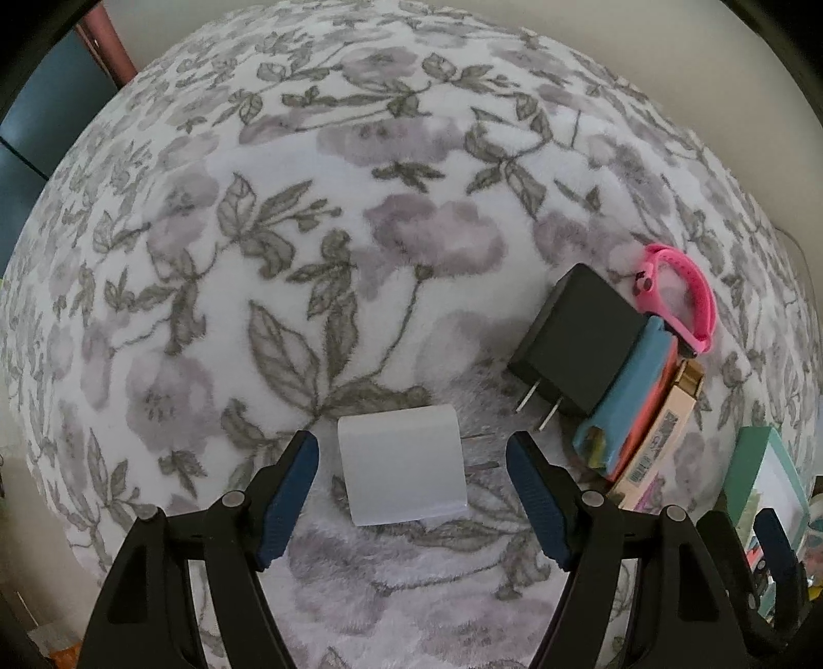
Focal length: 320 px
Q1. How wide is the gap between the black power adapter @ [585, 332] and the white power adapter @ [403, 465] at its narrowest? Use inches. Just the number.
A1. 1.1

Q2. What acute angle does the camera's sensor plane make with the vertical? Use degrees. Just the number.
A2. 78

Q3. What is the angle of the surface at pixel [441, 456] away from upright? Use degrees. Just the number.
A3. 88

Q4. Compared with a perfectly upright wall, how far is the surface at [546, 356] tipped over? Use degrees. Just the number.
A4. 85

